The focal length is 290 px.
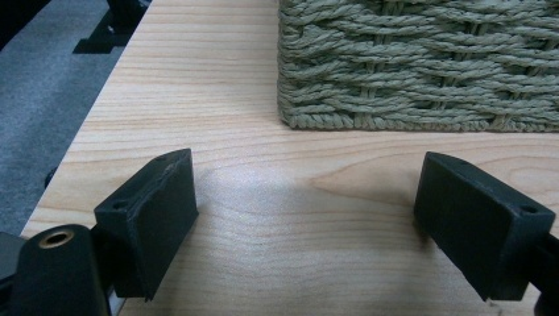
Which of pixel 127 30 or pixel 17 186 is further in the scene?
pixel 127 30

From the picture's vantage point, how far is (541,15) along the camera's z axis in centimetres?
9.2

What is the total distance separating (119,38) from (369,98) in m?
1.375

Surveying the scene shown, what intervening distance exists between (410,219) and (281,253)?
4.7 centimetres

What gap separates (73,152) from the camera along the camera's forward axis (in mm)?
116

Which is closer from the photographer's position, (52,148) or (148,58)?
(148,58)

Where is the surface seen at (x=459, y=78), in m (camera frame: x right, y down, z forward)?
(0.067, -0.030, 0.105)

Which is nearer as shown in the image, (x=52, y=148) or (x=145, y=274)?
(x=145, y=274)

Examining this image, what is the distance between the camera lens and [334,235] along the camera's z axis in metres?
0.097

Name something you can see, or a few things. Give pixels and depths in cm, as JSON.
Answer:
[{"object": "basket", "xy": [422, 65], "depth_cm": 10.3}]

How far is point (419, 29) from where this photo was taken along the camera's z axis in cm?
9.4

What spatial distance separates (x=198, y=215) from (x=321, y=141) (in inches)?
2.23

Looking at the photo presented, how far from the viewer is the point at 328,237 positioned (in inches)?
3.79

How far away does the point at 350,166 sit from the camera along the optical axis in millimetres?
113

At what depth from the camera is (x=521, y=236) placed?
59mm

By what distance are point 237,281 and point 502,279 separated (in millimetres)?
68

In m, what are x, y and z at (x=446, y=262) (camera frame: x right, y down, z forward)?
(0.054, 0.034, 0.092)

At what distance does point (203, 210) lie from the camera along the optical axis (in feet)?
0.334
